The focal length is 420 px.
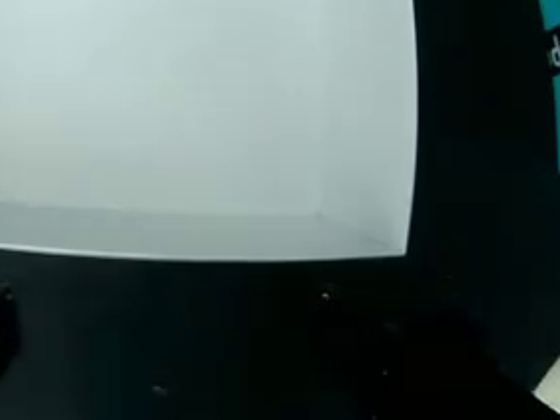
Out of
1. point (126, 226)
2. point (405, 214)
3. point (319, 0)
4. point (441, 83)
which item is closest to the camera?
point (405, 214)

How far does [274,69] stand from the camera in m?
0.344

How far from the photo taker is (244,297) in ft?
1.207

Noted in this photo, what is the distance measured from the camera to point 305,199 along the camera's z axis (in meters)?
0.371

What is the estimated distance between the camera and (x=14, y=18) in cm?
27.1

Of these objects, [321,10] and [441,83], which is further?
[441,83]

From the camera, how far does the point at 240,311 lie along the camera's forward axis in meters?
0.369

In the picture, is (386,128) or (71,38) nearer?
(386,128)

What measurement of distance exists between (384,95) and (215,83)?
0.145 m

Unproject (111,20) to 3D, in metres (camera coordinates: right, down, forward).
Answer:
(-0.135, -0.157, 0.297)

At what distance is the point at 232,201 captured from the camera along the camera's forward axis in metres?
0.352

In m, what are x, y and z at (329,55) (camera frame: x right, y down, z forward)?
(0.048, -0.131, 0.346)

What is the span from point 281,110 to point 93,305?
236mm

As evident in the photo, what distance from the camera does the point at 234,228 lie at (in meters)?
0.298

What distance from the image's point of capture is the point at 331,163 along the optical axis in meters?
0.352

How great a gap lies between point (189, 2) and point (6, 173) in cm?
21.6

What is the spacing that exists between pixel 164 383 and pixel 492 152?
1.370 feet

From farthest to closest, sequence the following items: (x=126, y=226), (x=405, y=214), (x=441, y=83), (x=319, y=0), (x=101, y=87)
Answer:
(x=441, y=83) > (x=319, y=0) > (x=101, y=87) > (x=126, y=226) > (x=405, y=214)

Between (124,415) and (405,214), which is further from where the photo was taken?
(124,415)

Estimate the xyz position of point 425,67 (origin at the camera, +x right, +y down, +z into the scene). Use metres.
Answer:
(0.155, -0.135, 0.389)

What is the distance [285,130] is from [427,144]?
15.3cm

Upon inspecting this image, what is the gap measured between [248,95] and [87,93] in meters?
0.136

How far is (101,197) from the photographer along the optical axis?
31.9 cm
